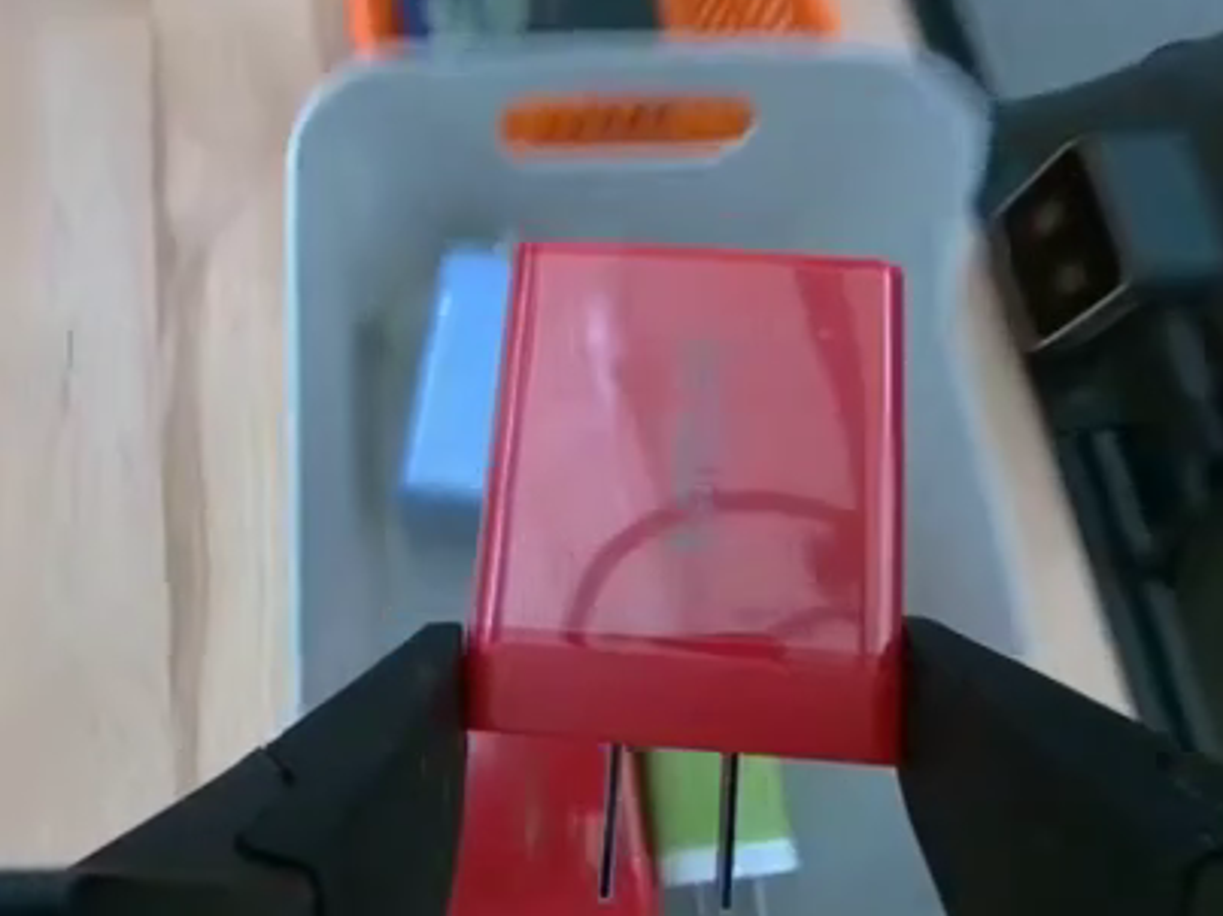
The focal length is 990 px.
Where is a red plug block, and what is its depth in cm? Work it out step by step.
Position in the image: (690, 538)
Edges: (679, 747), (712, 254)
Size in the image = √((712 − 679)² + (747 − 254)²) = 494 px
True size ≈ 5.0 cm
Distance from the camera = focal length × true size / size in the image = 990 × 5.0 / 494 = 10.0 cm
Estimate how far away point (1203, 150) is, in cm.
54.6
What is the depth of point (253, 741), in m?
0.228
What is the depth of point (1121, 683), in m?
0.252
